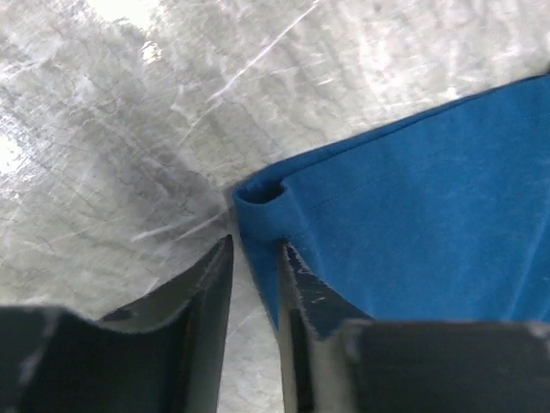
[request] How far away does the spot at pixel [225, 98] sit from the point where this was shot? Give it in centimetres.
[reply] 13.6 cm
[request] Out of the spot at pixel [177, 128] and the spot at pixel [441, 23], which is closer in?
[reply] the spot at pixel [177, 128]
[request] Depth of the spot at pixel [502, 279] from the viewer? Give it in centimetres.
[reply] 23.4 cm
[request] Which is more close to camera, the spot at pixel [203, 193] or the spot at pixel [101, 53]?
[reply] the spot at pixel [101, 53]
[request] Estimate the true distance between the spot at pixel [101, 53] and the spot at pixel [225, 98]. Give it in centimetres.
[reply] 4.3 cm
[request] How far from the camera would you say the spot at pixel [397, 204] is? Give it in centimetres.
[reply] 18.6 cm
